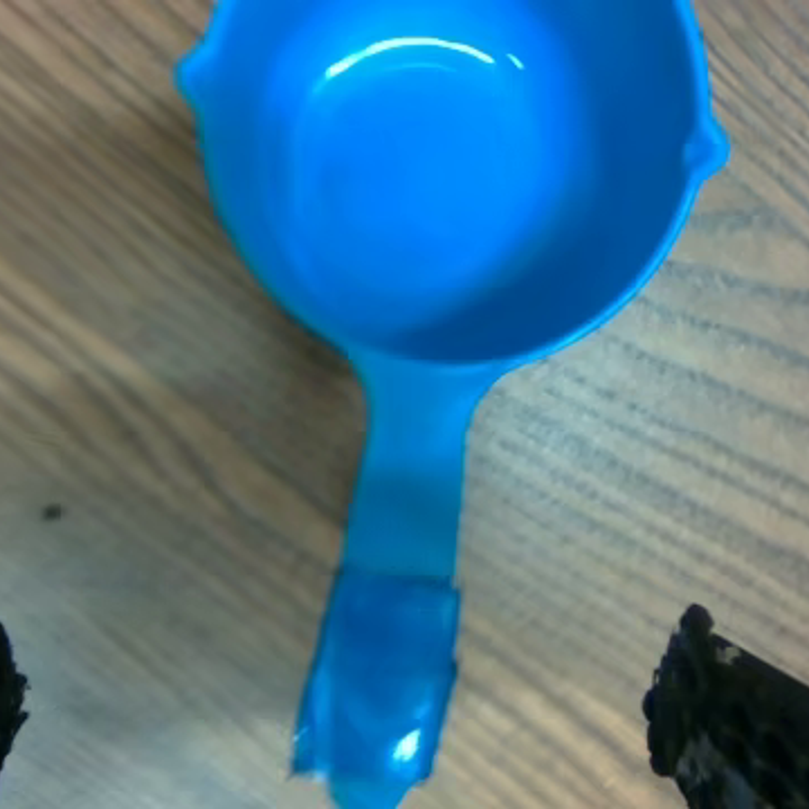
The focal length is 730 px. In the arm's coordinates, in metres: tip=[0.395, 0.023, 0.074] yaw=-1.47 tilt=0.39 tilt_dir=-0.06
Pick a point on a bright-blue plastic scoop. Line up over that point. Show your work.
Bright-blue plastic scoop: at (466, 147)
Where the gripper would land: (332, 579)
Error right in the picture: about 0.032 m
Error up in the picture: about 0.089 m
Picture right, in the arm's axes = (cos(yaw), sin(yaw)) = (cos(-1.47), sin(-1.47)) = (0.101, -0.995)
Picture up, in the arm's axes = (-sin(yaw), cos(yaw)) = (0.995, 0.101)
Move = error right * picture right + error up * picture up = 0.032 * (0.101, -0.995) + 0.089 * (0.995, 0.101) = (0.092, -0.023) m
Target = tip + move = (0.395, 0.023) + (0.092, -0.023) = (0.487, 0.000) m
Length of the move = sqrt(0.092^2 + (-0.023)^2) = 0.095 m
Already lined up (within 0.02 m)? 0.095 >= 0.02, so no
